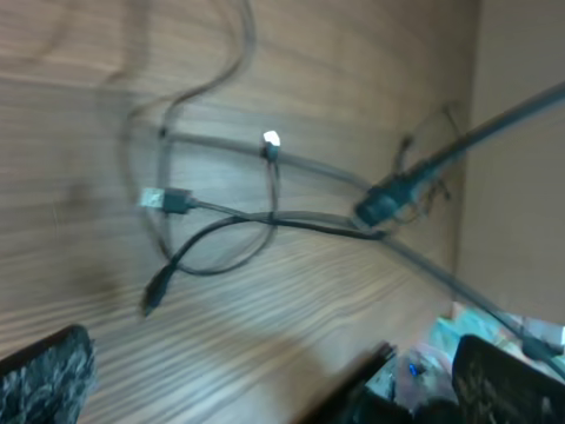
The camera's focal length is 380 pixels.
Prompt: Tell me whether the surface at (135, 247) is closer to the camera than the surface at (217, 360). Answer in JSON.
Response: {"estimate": true}

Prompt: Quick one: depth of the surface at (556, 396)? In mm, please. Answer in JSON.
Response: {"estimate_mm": 64}

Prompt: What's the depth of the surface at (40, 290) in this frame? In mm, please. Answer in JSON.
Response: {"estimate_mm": 211}

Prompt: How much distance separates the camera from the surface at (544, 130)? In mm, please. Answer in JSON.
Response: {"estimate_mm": 766}

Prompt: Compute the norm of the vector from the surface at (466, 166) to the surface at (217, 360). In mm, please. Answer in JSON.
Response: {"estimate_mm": 753}

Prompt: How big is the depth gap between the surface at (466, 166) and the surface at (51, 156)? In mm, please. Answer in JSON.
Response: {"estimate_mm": 657}

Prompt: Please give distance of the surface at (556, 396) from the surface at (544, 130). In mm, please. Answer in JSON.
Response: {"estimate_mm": 872}

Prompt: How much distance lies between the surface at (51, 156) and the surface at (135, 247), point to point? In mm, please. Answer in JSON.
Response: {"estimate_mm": 77}

